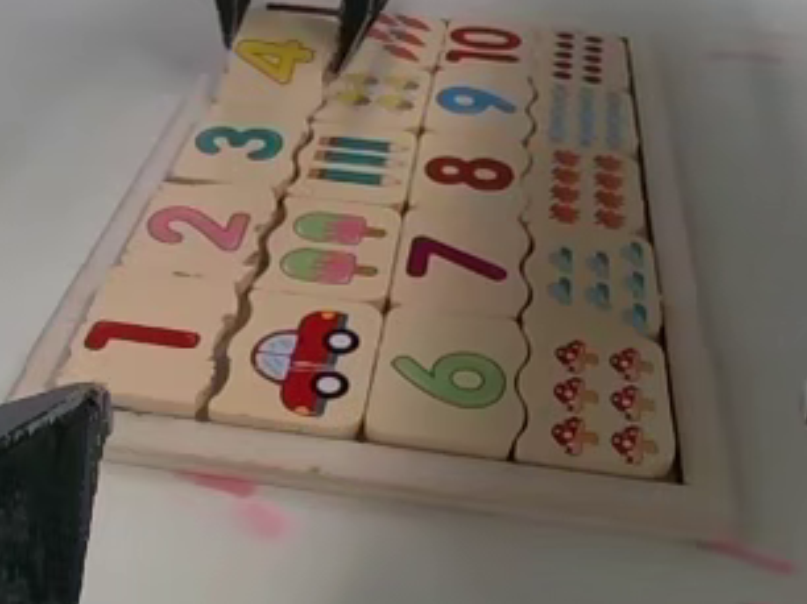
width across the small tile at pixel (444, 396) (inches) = 1.0
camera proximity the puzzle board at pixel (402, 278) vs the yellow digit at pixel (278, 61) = puzzle board
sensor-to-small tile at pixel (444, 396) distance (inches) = 7.6
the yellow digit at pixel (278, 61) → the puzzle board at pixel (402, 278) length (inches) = 4.2
